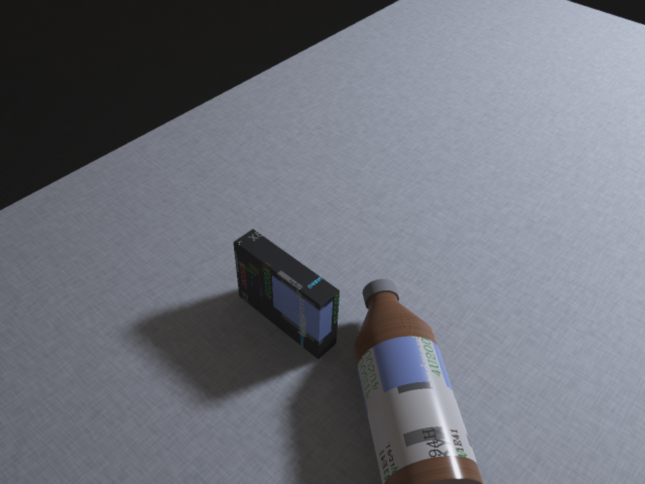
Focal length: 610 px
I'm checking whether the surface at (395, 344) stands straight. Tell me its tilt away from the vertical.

77°

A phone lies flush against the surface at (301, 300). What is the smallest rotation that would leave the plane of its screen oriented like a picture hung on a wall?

0°

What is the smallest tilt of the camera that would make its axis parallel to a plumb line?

45°

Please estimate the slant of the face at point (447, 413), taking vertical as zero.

59°

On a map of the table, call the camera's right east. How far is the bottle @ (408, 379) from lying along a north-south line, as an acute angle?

10°

